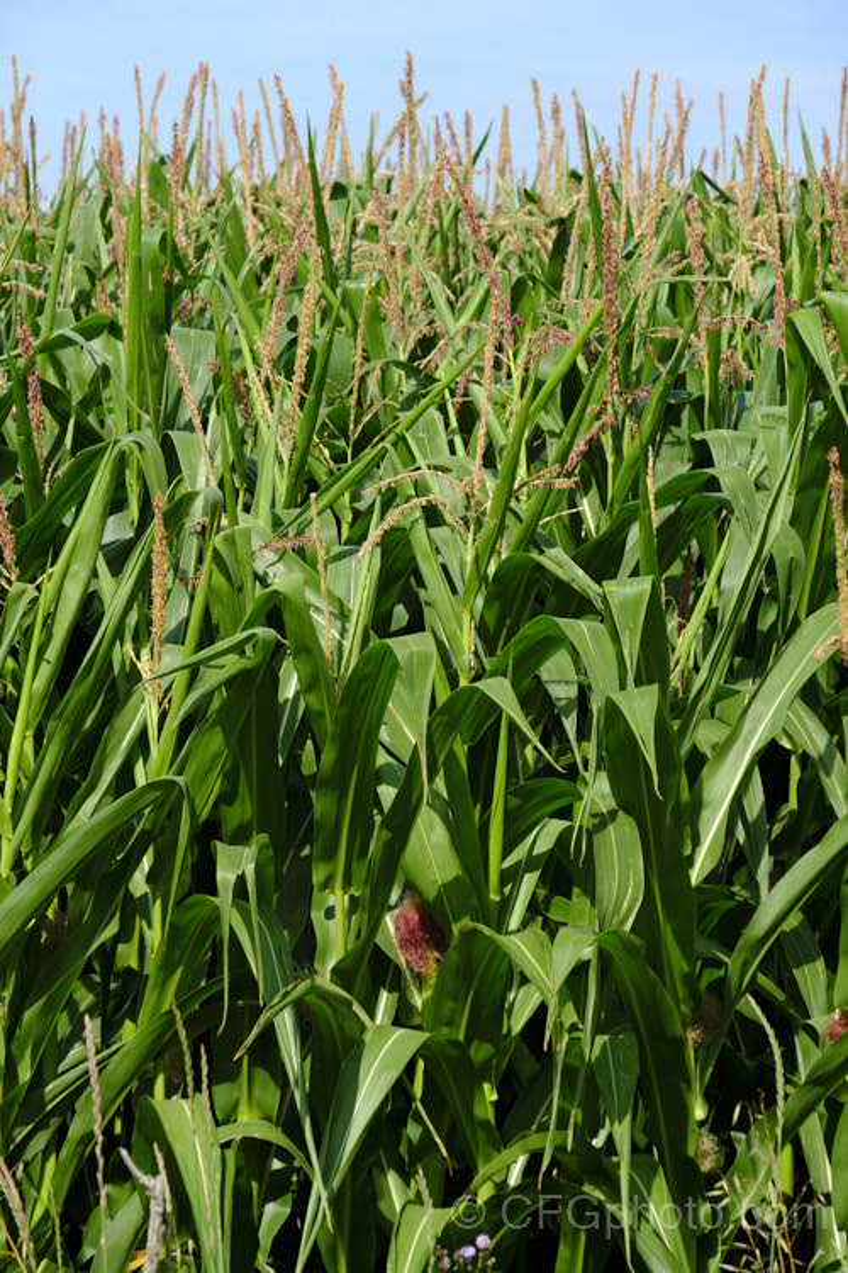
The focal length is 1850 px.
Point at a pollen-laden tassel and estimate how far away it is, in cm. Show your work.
Position in the image: (158, 591)
Edges: (156, 700), (160, 491)
Size in the image = √((160 − 156)² + (700 − 491)²) = 209 px
Real size ≈ 23.0 cm
Distance = focal length × real size / size in the image = 1850 × 23.0 / 209 = 203.6 cm
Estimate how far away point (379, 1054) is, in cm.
205.2
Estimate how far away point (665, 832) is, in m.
2.090
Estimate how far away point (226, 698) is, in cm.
209.6
